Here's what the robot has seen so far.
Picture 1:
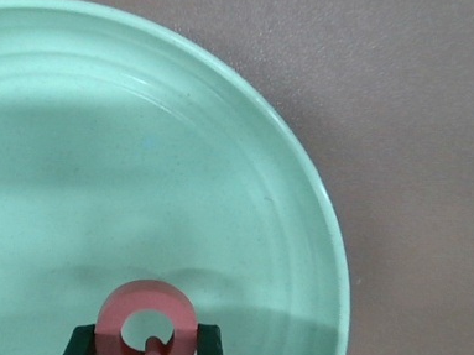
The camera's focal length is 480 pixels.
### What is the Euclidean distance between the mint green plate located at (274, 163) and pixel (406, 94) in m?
It comes to 0.054 m.

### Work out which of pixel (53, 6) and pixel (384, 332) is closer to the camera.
Pixel (53, 6) is closer to the camera.

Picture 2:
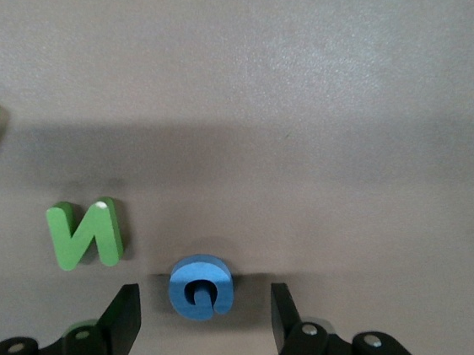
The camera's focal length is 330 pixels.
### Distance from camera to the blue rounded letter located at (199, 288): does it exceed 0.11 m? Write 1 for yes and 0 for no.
1

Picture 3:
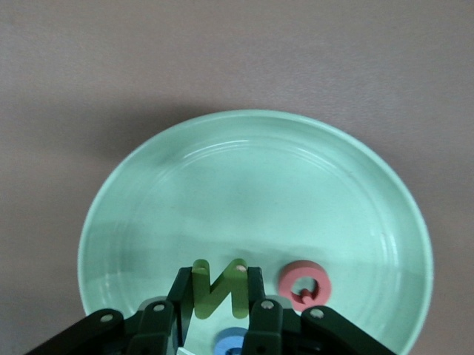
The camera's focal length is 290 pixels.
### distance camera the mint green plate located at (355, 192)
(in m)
0.167 m.

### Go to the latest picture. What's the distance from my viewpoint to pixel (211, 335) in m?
Pixel (211, 335) sits about 0.194 m away.

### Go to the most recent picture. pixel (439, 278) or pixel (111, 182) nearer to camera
I'd say pixel (111, 182).

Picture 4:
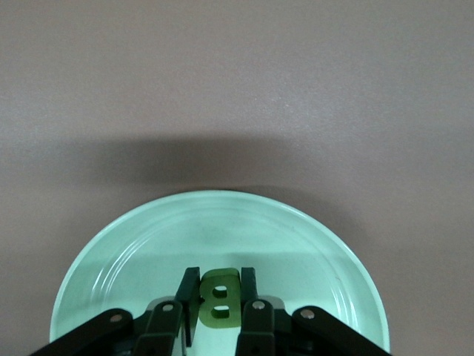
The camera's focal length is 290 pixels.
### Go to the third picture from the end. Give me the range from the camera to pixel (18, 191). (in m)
0.150 m or so.

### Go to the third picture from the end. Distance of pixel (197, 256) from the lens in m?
0.158 m.

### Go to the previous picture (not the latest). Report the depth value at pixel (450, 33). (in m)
Looks like 0.151 m.

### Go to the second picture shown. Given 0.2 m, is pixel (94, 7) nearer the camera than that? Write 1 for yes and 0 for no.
1

